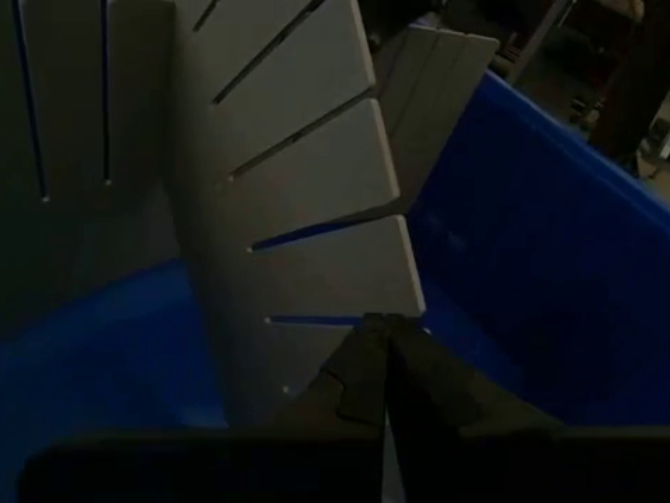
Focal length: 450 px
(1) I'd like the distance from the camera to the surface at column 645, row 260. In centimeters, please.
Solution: approx. 33.9 centimeters
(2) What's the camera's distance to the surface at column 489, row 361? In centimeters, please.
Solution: approx. 43.2 centimeters
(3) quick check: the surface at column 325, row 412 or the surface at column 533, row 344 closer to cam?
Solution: the surface at column 325, row 412
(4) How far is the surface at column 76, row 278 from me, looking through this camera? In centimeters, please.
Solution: approx. 28.0 centimeters
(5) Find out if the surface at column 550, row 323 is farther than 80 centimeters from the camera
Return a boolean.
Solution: false
